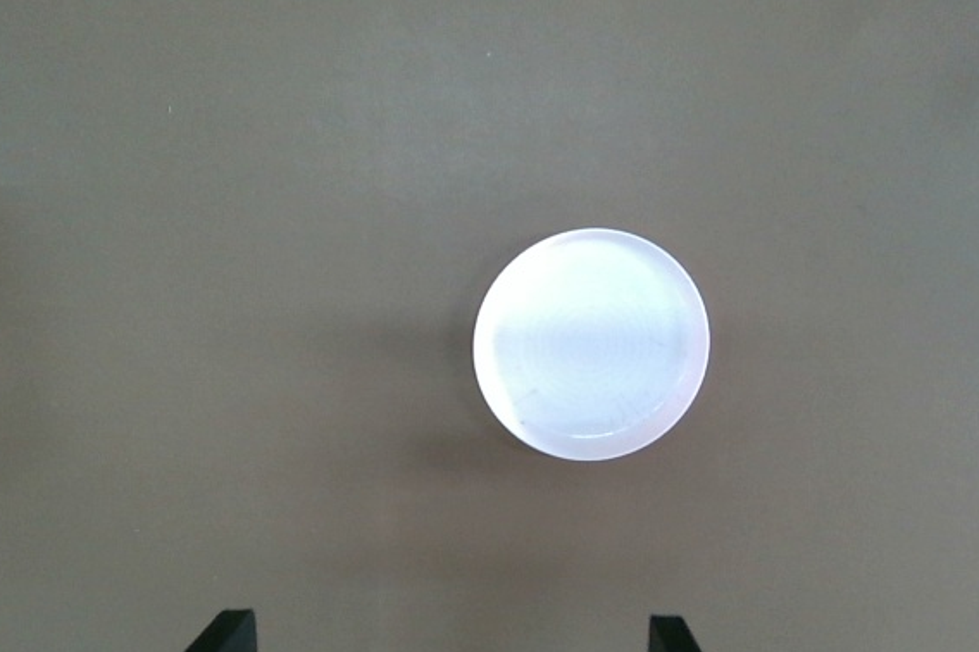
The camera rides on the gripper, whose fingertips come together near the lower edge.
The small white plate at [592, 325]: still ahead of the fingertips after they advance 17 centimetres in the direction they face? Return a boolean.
True
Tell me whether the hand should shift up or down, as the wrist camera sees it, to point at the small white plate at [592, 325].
Up
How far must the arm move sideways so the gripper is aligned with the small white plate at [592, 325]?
Right 8.6 centimetres
